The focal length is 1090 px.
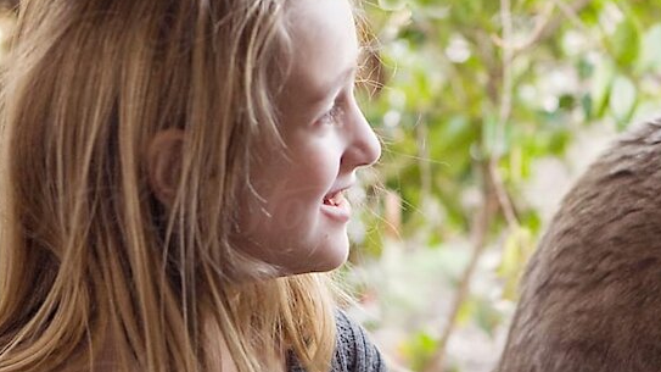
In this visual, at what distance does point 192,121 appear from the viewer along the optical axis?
73 cm

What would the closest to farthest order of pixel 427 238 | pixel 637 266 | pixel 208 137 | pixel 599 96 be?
1. pixel 208 137
2. pixel 637 266
3. pixel 599 96
4. pixel 427 238

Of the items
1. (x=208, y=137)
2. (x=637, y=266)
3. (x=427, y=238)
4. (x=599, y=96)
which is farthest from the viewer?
(x=427, y=238)

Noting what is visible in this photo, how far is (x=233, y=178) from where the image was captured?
0.74 m

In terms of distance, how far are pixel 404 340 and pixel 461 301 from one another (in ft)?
0.30

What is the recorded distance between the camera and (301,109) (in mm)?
746

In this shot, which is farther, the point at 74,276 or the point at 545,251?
the point at 545,251

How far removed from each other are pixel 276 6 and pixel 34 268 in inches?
10.2

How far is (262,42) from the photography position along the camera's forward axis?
73 centimetres

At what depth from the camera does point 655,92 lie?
1.22 meters

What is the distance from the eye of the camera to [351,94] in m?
0.79

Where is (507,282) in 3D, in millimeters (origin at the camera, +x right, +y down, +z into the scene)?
(222, 121, 1355)

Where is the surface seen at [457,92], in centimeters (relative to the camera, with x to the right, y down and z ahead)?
(16, -12, 137)

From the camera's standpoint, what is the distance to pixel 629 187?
0.98 metres

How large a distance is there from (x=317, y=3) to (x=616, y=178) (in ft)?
1.26

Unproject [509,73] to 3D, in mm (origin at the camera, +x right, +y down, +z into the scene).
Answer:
(220, -138, 1329)

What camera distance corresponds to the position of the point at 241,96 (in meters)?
0.73

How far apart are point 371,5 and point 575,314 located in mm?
384

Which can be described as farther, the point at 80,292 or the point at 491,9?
the point at 491,9

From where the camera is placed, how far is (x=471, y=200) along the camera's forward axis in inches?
55.1

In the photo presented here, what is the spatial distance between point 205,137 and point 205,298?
4.7 inches

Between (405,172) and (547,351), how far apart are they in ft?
1.49

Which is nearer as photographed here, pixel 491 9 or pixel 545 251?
pixel 545 251
